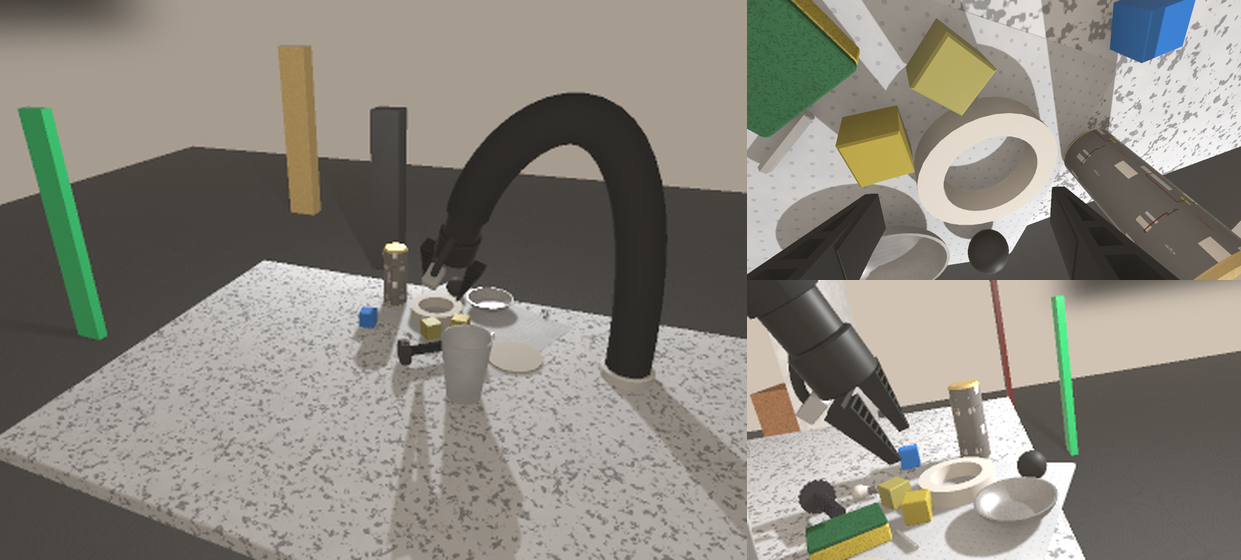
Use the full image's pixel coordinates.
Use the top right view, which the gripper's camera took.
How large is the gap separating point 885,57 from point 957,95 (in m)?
0.048

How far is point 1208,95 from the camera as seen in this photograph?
0.270 metres

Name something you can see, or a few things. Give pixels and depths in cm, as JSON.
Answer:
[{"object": "can", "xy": [1153, 210], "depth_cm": 16.5}, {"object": "block", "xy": [948, 69], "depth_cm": 12.2}, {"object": "cube", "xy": [875, 146], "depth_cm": 13.3}, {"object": "bowl", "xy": [907, 256], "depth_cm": 24.5}, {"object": "ball", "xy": [988, 252], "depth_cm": 23.9}]

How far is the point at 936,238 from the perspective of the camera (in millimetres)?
209

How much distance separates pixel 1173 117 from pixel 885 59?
29.0cm

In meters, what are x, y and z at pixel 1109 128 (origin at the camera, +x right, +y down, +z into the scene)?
(0.113, -0.012, 0.244)

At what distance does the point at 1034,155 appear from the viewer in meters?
0.201

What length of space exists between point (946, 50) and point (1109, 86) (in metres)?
0.154

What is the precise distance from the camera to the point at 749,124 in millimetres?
110

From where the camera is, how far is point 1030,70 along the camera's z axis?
176mm

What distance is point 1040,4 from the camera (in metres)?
0.152

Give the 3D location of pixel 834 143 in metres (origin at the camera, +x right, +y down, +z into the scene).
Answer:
(-0.102, 0.002, 0.158)

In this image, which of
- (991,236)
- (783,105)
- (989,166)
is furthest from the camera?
(991,236)

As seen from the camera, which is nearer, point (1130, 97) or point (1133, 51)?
point (1133, 51)

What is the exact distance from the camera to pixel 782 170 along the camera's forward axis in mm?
157

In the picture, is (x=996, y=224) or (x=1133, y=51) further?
(x=996, y=224)

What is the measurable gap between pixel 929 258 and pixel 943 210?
87 millimetres

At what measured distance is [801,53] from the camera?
0.101 meters
